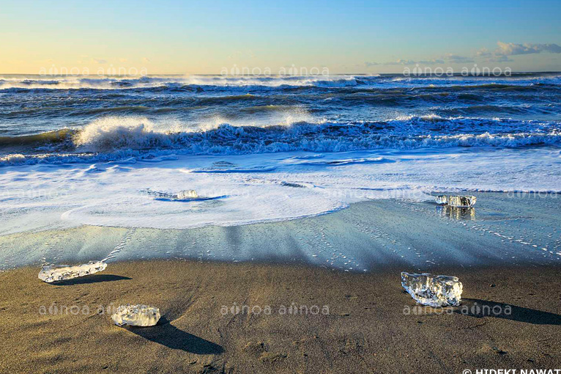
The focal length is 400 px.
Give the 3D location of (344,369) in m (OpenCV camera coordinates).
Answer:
(0.31, 0.89, 1.91)

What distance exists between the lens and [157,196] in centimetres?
565

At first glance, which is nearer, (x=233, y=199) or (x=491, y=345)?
(x=491, y=345)

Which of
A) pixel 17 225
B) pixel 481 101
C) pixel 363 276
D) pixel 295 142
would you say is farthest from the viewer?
pixel 481 101

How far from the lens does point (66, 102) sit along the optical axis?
20.1m

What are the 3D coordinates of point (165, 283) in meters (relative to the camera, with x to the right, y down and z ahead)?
(-0.86, 0.72, 2.96)

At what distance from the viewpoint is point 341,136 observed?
12014 millimetres

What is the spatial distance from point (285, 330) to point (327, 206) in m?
2.92

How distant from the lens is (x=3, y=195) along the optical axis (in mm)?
5855

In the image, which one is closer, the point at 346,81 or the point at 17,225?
the point at 17,225

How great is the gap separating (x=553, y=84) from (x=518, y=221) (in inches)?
1324

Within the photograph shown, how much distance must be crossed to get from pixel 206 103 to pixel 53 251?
17.1m

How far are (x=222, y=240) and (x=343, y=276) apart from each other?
1.33m

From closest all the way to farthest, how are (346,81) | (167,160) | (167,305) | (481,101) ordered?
1. (167,305)
2. (167,160)
3. (481,101)
4. (346,81)

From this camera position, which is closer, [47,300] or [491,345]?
[491,345]

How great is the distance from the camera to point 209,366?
1948mm

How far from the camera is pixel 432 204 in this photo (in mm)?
5065

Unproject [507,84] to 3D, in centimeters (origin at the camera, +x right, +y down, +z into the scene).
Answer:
(1743, -783, 3031)

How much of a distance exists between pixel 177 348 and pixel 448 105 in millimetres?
19428

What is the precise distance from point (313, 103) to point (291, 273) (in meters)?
17.3

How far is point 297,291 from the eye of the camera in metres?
2.82

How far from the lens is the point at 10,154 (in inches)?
407

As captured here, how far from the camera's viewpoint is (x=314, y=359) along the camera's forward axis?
2.00m
